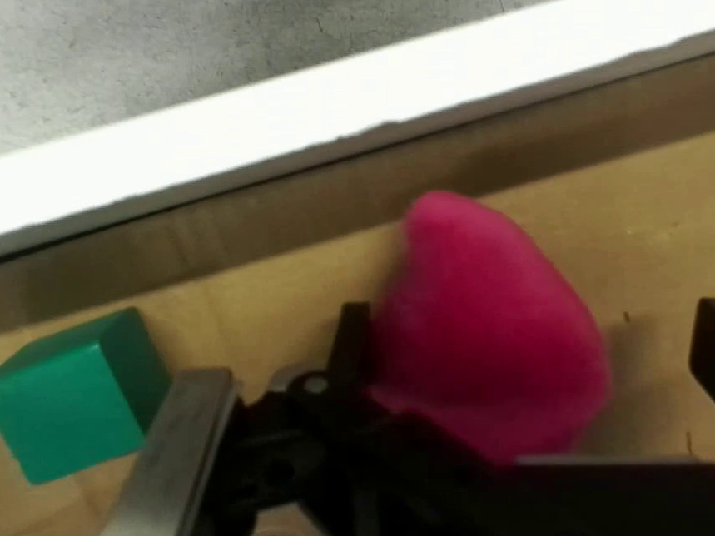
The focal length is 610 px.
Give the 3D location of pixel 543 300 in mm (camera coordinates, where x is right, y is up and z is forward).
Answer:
(48, -8, 154)

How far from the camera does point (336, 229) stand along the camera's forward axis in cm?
18.0

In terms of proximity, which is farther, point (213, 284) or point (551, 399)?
point (213, 284)

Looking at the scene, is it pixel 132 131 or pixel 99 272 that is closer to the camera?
pixel 132 131

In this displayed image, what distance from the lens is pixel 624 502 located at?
0.084 m

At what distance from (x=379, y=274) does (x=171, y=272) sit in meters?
0.060

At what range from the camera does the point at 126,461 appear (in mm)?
196

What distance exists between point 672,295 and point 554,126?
2.53 inches

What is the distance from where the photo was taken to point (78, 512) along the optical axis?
0.199 m

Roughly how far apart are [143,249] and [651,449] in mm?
170

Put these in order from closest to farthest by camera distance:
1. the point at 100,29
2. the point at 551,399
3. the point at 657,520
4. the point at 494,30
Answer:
the point at 657,520
the point at 494,30
the point at 551,399
the point at 100,29

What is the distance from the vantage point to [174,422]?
10.7 centimetres

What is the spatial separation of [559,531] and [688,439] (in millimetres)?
149

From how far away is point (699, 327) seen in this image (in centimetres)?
15.2

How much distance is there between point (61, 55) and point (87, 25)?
43 millimetres

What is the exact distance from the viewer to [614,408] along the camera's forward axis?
0.188 m

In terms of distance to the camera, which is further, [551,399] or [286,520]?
[286,520]

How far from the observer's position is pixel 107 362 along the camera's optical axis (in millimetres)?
166

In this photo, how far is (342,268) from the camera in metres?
0.182

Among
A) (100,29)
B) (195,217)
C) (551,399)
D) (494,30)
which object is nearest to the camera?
(494,30)

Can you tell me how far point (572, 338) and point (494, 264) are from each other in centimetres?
2.8

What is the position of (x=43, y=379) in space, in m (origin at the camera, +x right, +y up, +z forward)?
(-0.079, -0.028, 0.166)

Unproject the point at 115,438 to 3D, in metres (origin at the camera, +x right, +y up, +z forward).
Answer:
(-0.063, -0.044, 0.169)
